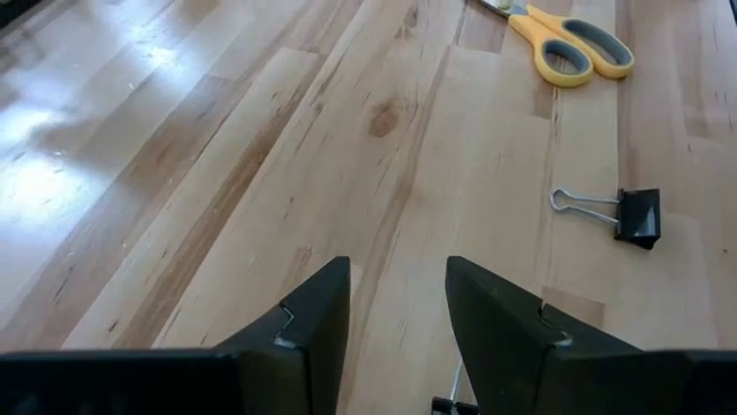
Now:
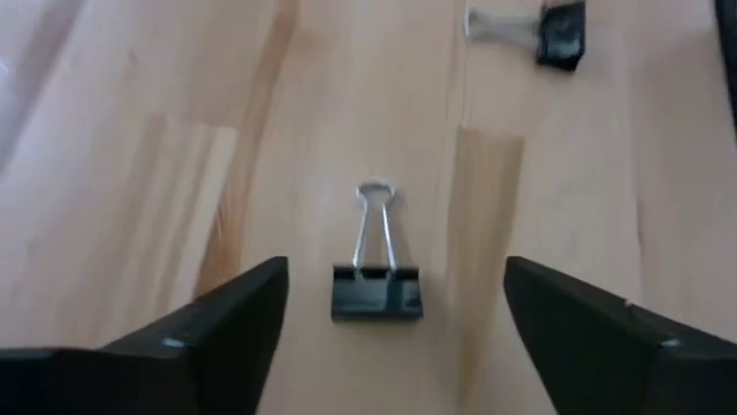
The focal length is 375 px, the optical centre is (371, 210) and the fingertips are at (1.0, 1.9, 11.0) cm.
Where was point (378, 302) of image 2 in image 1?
out of view
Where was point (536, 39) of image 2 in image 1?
[614, 218]
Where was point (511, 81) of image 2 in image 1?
[592, 252]
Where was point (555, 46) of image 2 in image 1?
[632, 226]
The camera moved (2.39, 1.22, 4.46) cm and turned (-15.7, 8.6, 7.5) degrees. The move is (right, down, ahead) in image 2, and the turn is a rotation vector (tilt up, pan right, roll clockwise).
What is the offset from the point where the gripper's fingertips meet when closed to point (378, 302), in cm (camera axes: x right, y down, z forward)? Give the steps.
Match in image 1: out of view, so can't triangulate
Depth by eye ≈ 14.0 cm
Right of the camera = (x − centre x) × depth ÷ focal length = (378 − 371) × 14.0 ÷ 375 = 0.3 cm
Down from the camera = (y − centre y) × depth ÷ focal length = (302 − 210) × 14.0 ÷ 375 = 3.4 cm
From the fingertips = (right, down, depth) − fingertips = (0.3, 3.4, 14.0) − (1.0, 1.9, 11.0) = (-0.7, 1.5, 3.0) cm
Would the fingertips close on that exact spot? no
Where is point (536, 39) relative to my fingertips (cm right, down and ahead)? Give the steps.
Match in image 1: (614, 218)
Lens distortion: small
With the camera's turn undone = (614, 218) rotated by (15.7, -8.6, -7.5) degrees = (541, 89)
Disparity in y = 89 − 39 = 50 px
Pixels from centre = 89 − 210 = -121 px
Depth = (focal length × move down − pixels from centre × move ahead) ÷ disparity = (375 × 1.22 − (-121) × 4.46) ÷ 50 = (457.5 − (-539.66)) ÷ 50 = 997.16 ÷ 50 = 19.9 cm
Right of the camera = (x − centre x) × depth ÷ focal length = (536 − 371) × 19.9 ÷ 375 = 8.8 cm
Down from the camera = (y − centre y) × depth ÷ focal length = (39 − 210) × 19.9 ÷ 375 = -9.1 cm
From the fingertips = (right, down, depth) − fingertips = (8.8, -9.1, 19.9) − (1.0, 1.9, 11.0) = (7.8, -11.0, 8.9) cm
Would the fingertips close on that exact spot? no
